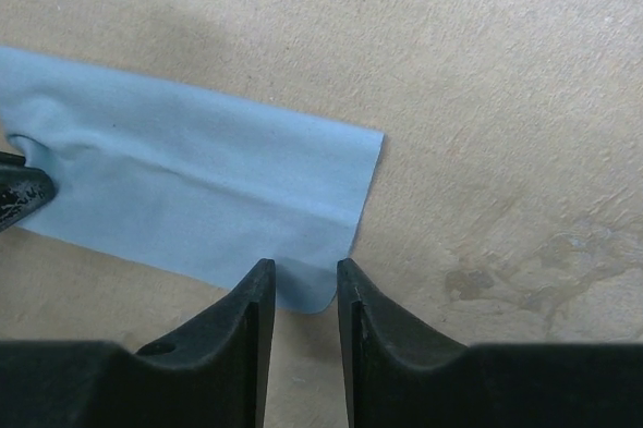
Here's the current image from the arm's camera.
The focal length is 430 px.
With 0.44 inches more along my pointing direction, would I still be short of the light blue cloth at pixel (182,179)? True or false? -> true
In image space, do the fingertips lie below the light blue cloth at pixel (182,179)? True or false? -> True.
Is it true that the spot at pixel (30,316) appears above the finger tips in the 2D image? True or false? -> False.
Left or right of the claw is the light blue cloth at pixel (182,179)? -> Should be left.
